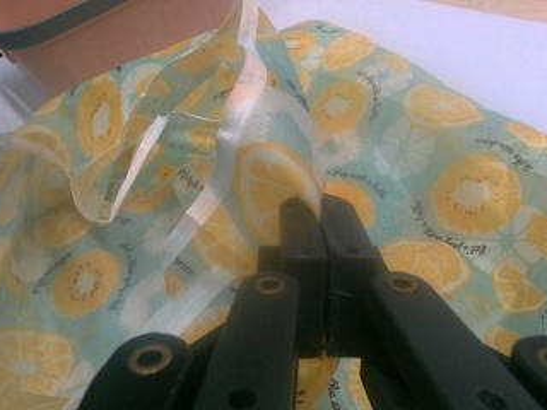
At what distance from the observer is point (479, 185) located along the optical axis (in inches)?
7.81

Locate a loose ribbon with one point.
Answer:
[226, 149]

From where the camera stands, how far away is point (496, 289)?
175mm

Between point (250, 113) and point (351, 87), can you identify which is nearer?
point (250, 113)

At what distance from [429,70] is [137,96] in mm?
238

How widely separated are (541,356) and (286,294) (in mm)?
41

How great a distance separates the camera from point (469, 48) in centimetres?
32.5

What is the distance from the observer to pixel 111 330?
20.3cm

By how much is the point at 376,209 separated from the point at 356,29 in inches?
9.30

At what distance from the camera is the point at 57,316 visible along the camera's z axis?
21.2 cm

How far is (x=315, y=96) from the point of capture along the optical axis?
29.6 centimetres

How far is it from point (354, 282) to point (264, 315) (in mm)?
23

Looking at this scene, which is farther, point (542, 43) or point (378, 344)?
point (542, 43)

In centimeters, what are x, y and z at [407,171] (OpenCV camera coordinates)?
(8.4, -2.1, 23.0)

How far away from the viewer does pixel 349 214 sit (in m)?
0.10

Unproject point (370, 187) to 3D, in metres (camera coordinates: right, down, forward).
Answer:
(0.061, -0.011, 0.235)

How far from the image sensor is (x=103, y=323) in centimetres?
20.7

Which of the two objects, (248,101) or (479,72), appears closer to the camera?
(248,101)
